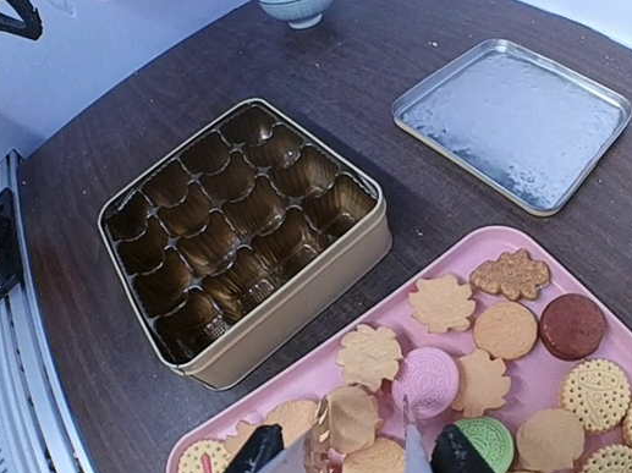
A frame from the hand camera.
Hey, if someone wanted to slide the pink tray near (620, 346) so it lines up with the gripper, would they push it right or left in the photo?
left
In the wrist camera image, does the pink tray near (620, 346) need to be moved right or left to be at the tin near (307, 304)?
left
Does forward motion of 8.3cm put the gripper's fingertips on the far side of the point level with the cookies?
Nope.
Going by the photo, to move the pink tray near (620, 346) to where the cookies is, would you go right or left?
left
